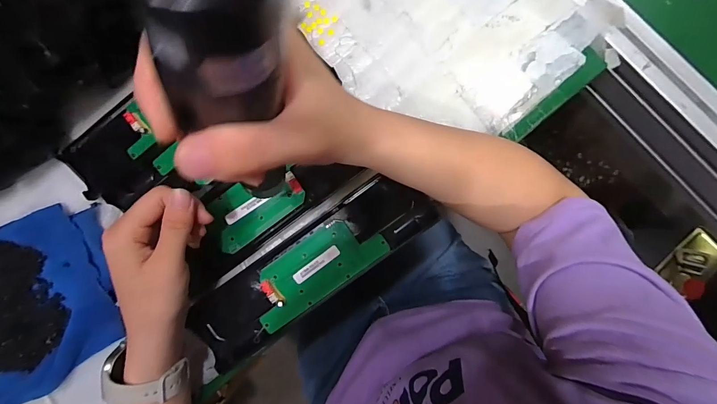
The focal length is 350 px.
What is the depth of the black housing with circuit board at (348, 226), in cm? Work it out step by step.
Endpoints: (215, 367), (433, 202)
Actual size ≈ 25.5 cm
Apparent size = √((433 − 215)² + (367 − 202)²) = 273 px
Depth = focal length × actual size ÷ apparent size = 350 × 25.5 ÷ 273 = 32.7 cm
